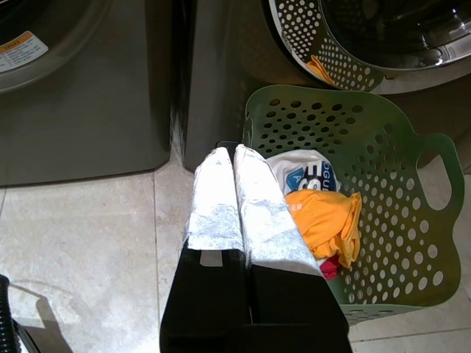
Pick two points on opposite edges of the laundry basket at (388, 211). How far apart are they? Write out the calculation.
True size ≈ 37.5 cm
Edges: (316, 89), (443, 302)
Size in the image = √((443 − 316)² + (302 − 89)²) = 248 px
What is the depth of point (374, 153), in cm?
66.6
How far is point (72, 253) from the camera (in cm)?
72.0
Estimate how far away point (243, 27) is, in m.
0.518
